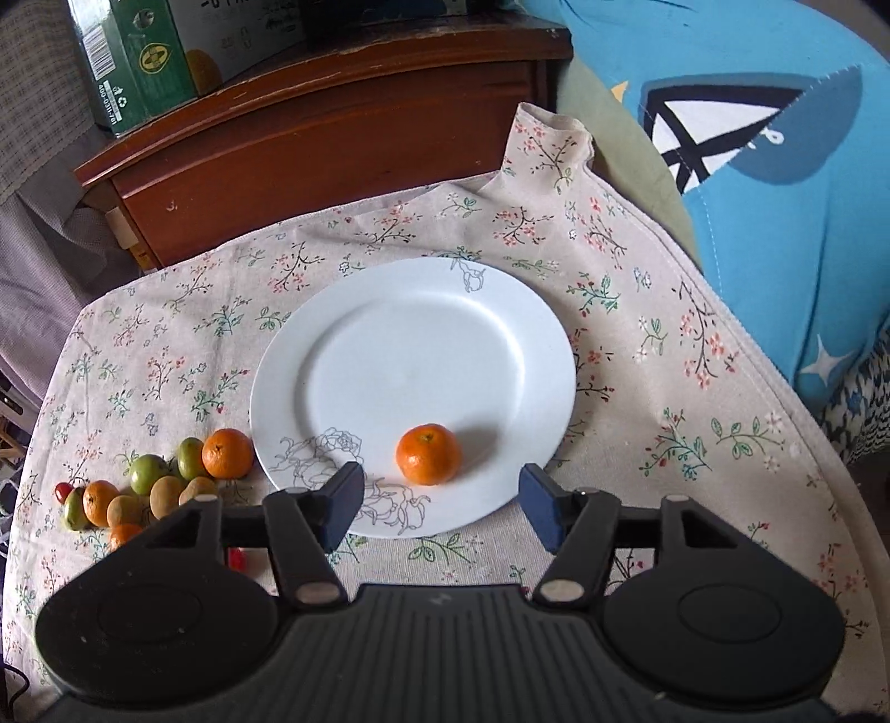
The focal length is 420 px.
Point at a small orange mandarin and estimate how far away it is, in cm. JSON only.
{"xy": [429, 454], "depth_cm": 20.3}
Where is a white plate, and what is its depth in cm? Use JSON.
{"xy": [412, 312], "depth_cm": 29.0}
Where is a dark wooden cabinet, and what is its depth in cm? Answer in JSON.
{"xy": [312, 139], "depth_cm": 31.7}
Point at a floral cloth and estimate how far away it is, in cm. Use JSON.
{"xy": [640, 356], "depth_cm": 24.5}
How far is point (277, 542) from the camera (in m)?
0.072
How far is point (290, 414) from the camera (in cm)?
25.1
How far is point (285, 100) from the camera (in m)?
0.278
